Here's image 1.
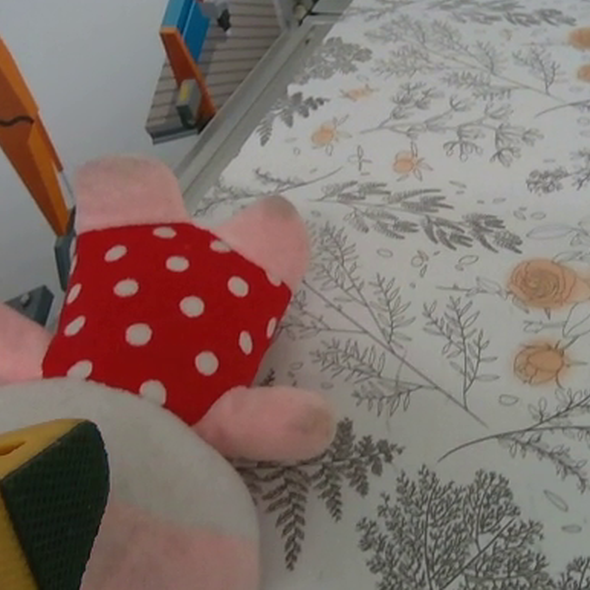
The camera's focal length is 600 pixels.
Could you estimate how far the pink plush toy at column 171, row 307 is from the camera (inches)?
8.0

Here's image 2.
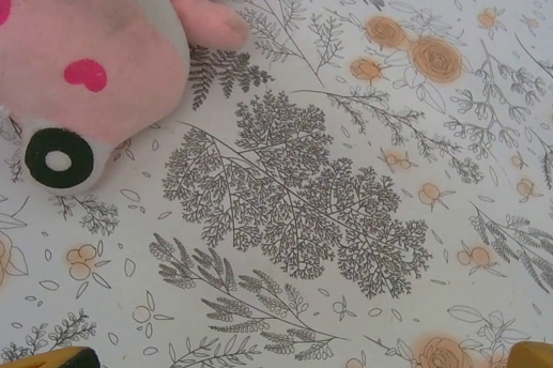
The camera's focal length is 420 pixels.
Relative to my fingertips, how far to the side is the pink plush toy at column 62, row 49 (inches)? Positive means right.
-3.7

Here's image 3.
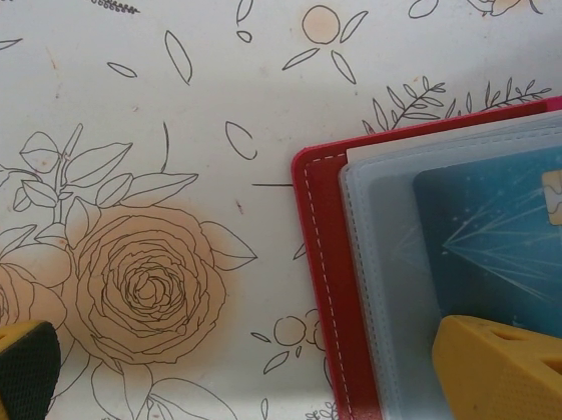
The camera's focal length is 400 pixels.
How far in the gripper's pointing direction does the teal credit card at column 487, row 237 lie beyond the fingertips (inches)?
0.2

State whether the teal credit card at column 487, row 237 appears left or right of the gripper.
right

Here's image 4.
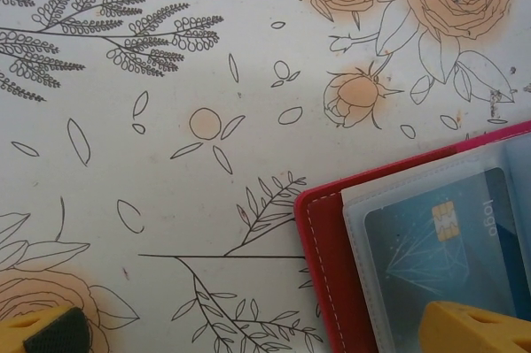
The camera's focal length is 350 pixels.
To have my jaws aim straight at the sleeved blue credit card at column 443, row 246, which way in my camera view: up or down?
up

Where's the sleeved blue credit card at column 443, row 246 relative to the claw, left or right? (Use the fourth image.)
right

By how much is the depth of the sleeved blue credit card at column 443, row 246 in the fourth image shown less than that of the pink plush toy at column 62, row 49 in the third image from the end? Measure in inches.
2.3

